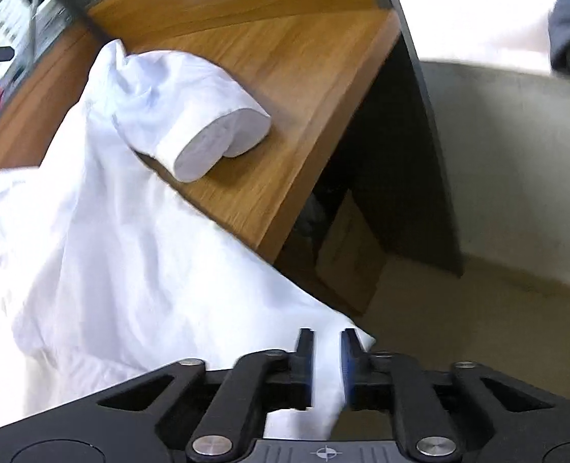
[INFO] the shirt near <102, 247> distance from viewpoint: 354 millimeters
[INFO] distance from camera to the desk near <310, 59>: 340 millimeters
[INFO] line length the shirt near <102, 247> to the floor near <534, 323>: 947 millimeters
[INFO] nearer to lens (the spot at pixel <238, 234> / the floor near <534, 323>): The spot at pixel <238, 234>
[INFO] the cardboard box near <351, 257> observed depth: 843 millimeters
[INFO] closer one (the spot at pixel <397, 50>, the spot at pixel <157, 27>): The spot at pixel <397, 50>
